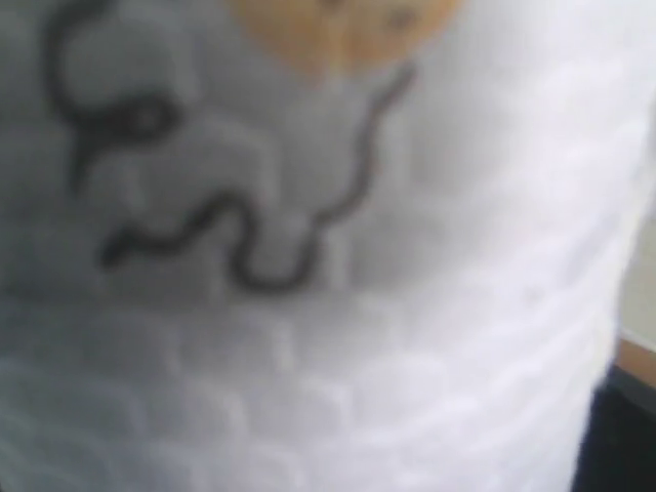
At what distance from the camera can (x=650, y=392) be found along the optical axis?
0.288ft

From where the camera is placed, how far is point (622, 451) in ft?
0.28

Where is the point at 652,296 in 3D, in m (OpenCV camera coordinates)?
(0.232, 0.051, 0.364)

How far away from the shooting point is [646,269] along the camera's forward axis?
1.295ft

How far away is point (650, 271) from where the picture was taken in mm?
392

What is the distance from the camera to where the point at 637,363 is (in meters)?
0.23

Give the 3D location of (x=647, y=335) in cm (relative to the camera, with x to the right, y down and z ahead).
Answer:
(20.6, 7.1, 32.8)

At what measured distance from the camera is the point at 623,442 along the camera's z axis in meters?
0.09

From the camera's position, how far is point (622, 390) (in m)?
0.09

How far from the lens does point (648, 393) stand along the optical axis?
3.44 inches

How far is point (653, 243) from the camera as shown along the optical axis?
0.42 meters
